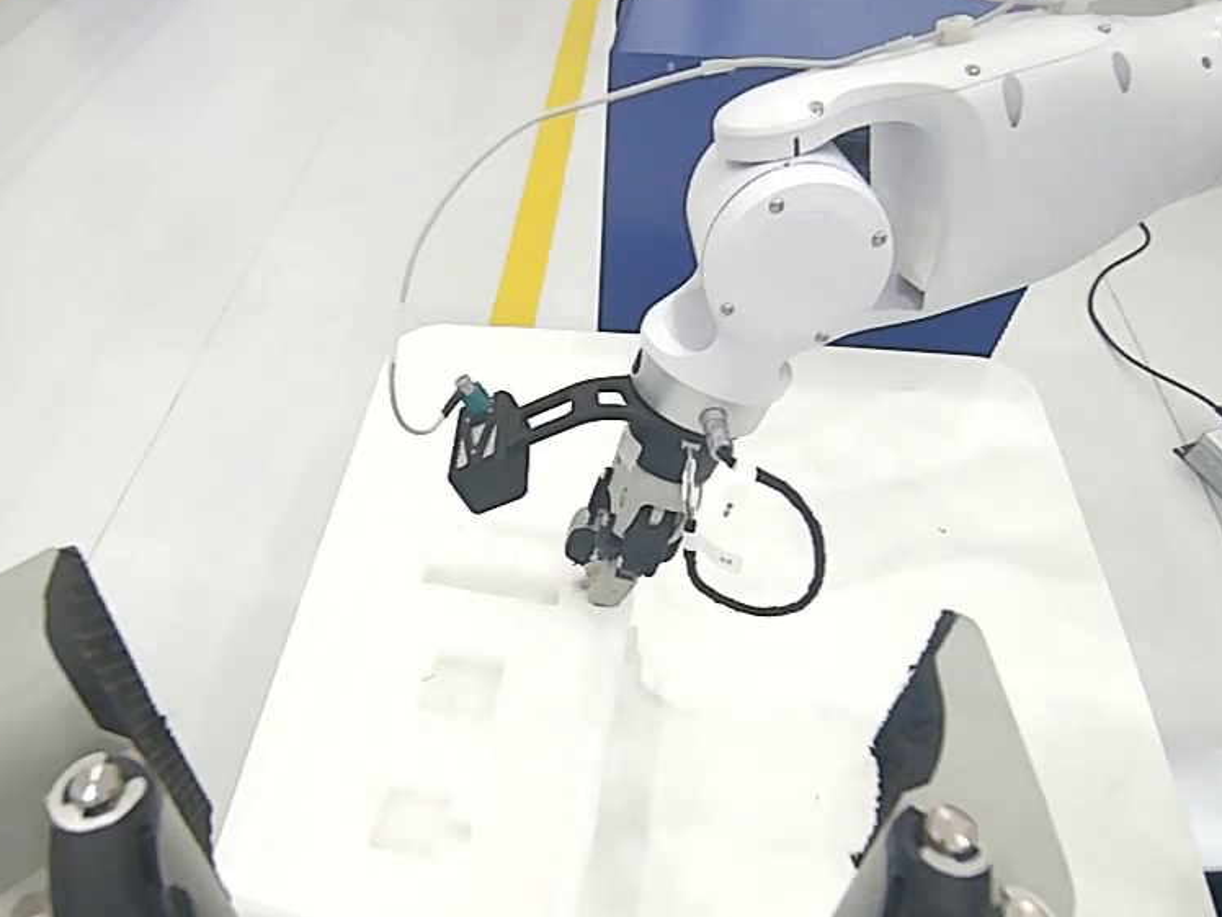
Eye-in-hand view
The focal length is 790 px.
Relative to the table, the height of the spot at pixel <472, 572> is 3 cm.
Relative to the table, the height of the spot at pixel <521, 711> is 3 cm.
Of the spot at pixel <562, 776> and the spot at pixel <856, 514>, the spot at pixel <562, 776> is higher.
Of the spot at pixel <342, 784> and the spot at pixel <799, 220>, the spot at pixel <342, 784> is lower.
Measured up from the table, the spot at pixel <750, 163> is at 32 cm.
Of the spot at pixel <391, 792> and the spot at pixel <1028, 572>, the spot at pixel <391, 792> is higher.
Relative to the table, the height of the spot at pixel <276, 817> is 4 cm.
